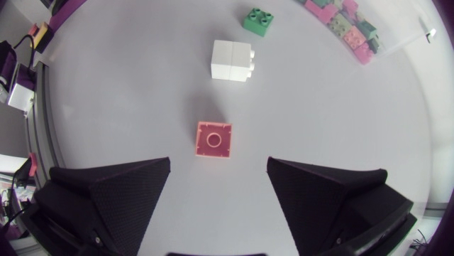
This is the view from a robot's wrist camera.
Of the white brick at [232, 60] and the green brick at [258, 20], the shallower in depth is the white brick.
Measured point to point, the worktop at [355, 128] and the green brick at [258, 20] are 0.199m apart.
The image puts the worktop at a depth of 0.169m.
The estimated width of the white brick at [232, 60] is 0.040m.
